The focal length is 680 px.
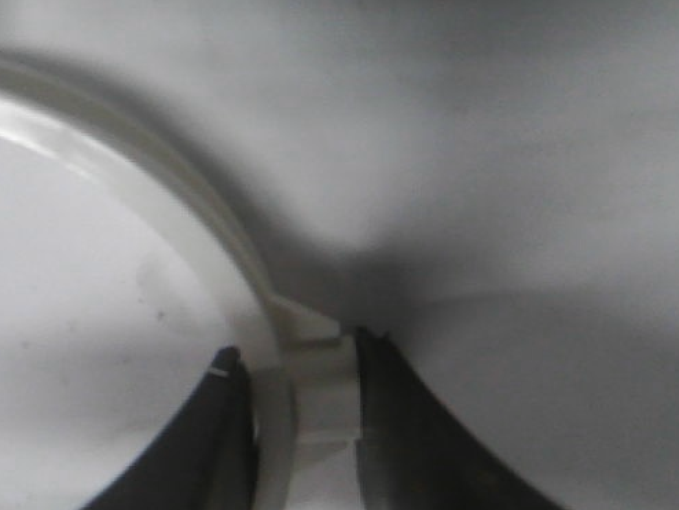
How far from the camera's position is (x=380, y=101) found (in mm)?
117

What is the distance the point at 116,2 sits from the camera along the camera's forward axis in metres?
0.111

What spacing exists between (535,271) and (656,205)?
2.3 centimetres

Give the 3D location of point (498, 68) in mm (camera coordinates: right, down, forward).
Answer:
(27, -32, 116)

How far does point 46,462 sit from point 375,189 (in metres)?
0.088

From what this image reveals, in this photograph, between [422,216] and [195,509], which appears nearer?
[195,509]

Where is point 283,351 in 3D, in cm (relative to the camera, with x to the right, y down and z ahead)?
(-0.9, 1.6, 11.3)

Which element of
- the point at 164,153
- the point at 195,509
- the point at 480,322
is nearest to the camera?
the point at 195,509

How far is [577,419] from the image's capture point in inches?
5.42

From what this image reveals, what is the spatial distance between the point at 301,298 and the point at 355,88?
4.0 cm

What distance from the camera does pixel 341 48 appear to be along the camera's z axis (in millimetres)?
114

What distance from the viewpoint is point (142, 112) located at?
0.117 metres

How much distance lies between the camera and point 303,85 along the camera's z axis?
0.116m

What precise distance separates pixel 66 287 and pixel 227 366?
43mm

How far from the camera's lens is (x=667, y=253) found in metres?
0.127

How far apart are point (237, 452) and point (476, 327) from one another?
0.057 meters

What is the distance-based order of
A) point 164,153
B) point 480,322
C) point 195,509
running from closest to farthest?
point 195,509 → point 164,153 → point 480,322

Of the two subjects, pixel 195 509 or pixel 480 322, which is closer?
pixel 195 509

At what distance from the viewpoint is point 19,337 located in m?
0.131

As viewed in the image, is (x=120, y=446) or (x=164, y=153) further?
(x=120, y=446)

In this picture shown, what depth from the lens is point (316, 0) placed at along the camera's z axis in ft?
0.366

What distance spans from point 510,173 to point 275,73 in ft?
0.148

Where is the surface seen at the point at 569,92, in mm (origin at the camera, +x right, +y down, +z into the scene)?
(39, -28, 117)
